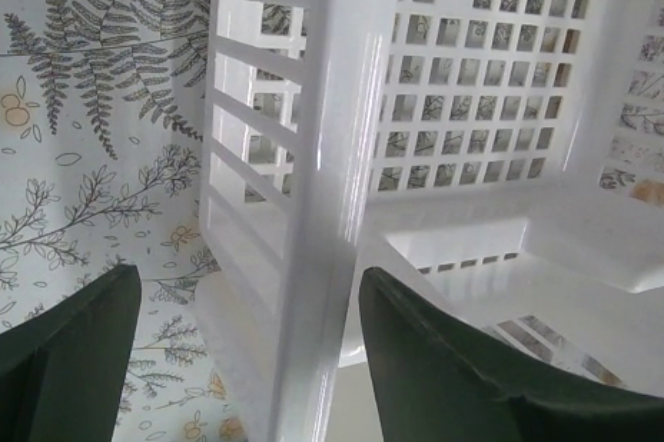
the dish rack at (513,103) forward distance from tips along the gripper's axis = 6.9 inches.
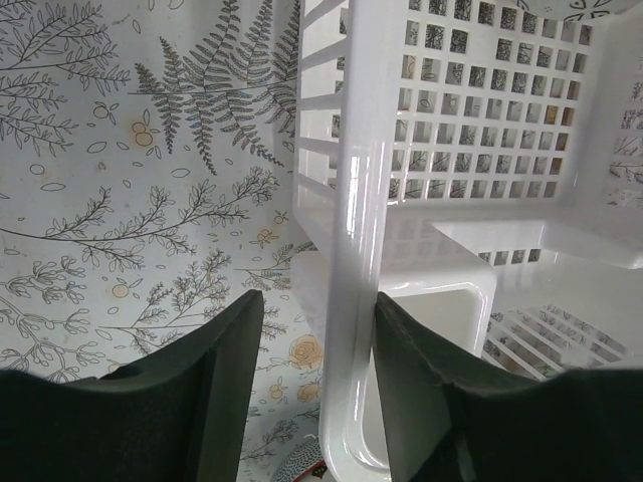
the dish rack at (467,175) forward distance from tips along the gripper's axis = 5.9 inches.
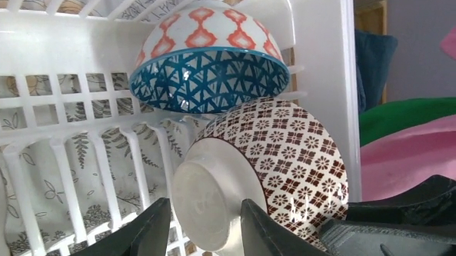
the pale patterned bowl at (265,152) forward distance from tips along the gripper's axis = 0.9 inches.
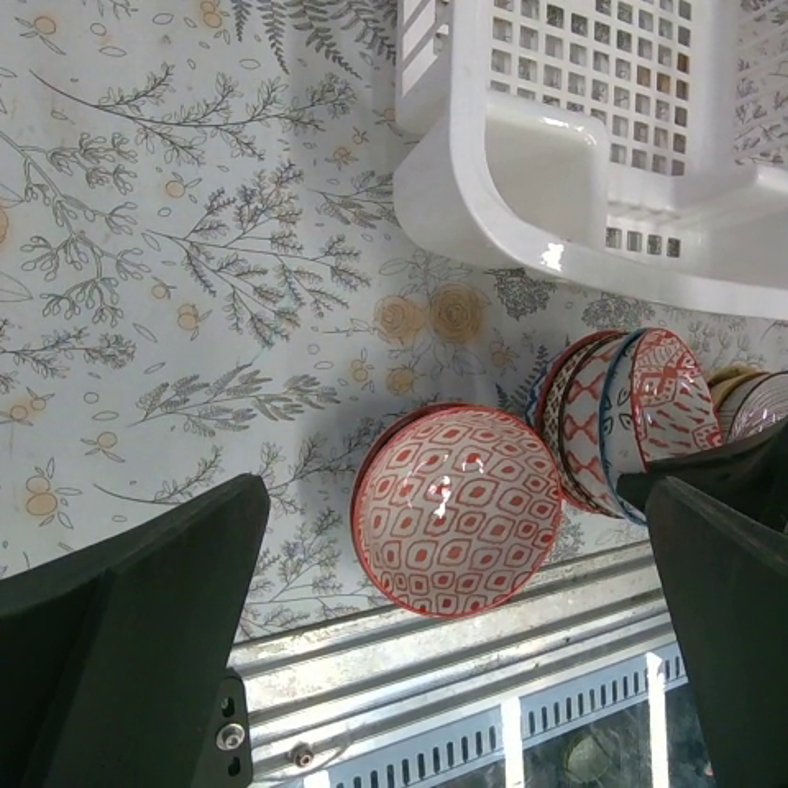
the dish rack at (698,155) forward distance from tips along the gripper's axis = 15.1 inches.
